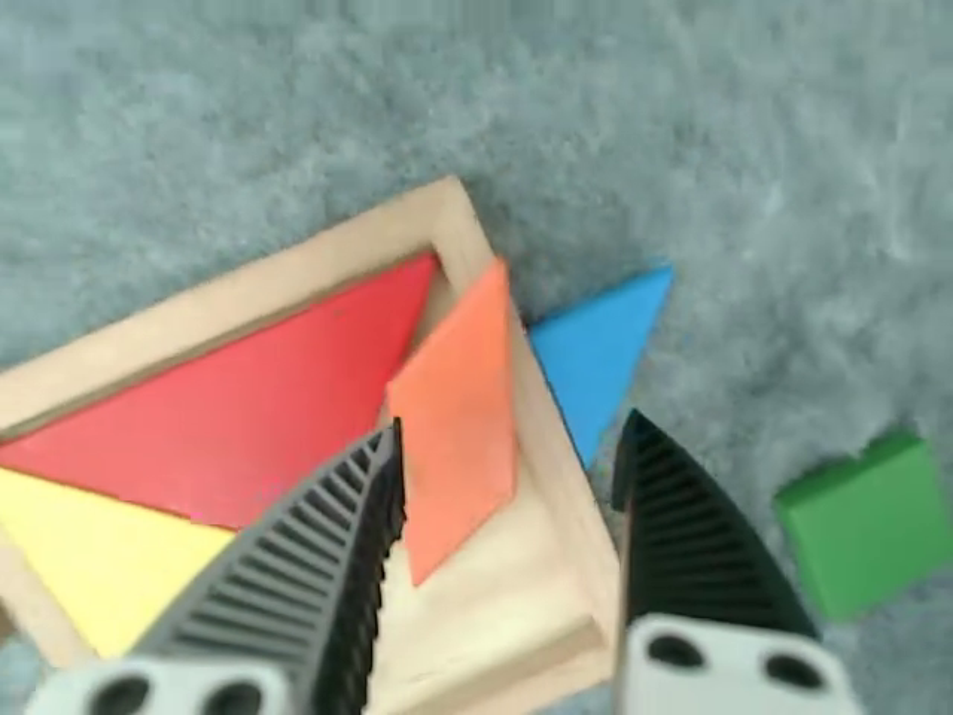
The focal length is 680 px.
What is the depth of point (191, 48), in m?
0.117
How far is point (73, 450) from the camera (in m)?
0.131
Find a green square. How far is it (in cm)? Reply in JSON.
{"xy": [862, 522], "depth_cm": 15.0}
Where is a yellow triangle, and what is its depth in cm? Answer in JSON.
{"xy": [104, 559], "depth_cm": 13.9}
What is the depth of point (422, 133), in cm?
12.4
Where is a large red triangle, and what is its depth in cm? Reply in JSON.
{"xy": [238, 410], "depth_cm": 13.0}
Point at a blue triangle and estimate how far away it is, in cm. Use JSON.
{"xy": [596, 352], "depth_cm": 13.6}
